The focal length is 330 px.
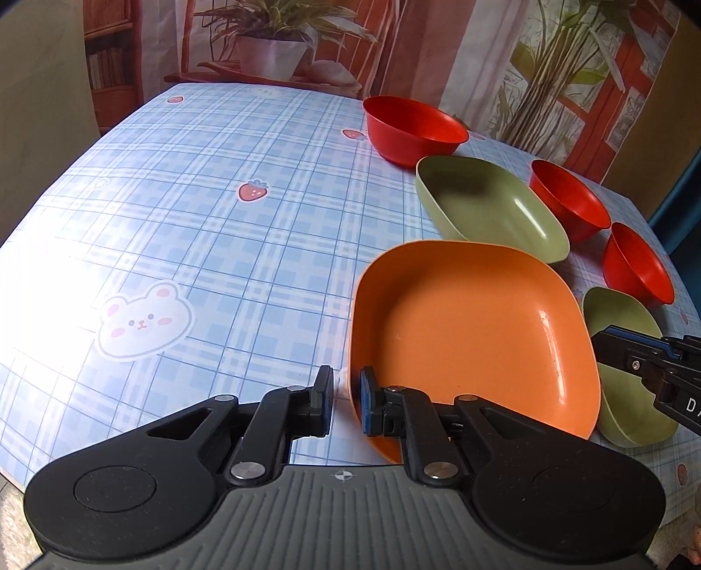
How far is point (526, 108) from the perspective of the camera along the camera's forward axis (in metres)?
0.459

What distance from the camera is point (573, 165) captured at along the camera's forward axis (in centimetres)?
50.1

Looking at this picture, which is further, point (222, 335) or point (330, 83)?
point (330, 83)

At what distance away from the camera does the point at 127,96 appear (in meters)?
0.535

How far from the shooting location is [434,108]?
32.4cm

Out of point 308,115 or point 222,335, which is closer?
point 222,335

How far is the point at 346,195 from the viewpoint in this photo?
0.270 m

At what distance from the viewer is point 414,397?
0.094 m

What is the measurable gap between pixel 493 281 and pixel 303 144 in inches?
9.18

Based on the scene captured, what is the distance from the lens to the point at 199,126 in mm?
312

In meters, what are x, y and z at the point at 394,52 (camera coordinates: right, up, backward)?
(0.083, 0.411, -0.443)

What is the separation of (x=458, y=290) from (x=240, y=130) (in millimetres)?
282

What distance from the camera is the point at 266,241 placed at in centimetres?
22.5

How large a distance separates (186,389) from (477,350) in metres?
0.161

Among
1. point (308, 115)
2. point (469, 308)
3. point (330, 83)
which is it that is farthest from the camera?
point (330, 83)

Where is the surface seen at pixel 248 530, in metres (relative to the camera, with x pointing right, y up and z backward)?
(-0.016, -0.039, -0.042)

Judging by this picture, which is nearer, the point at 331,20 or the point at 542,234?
the point at 542,234

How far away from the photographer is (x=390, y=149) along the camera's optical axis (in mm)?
290

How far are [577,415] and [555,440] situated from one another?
10.6 cm

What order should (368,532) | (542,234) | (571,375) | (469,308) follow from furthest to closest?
(542,234) > (469,308) > (571,375) > (368,532)

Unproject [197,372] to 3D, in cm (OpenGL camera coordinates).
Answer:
(-8.0, -4.2, -16.2)

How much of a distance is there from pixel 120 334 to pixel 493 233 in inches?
11.93

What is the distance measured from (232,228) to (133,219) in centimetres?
8.8
